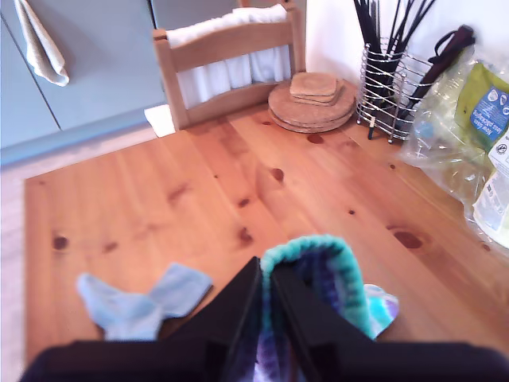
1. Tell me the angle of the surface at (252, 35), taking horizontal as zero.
approximately 88°
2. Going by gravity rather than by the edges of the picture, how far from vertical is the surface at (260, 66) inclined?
approximately 5°
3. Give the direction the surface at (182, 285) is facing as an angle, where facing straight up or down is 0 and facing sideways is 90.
approximately 4°
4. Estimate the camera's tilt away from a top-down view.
approximately 47°
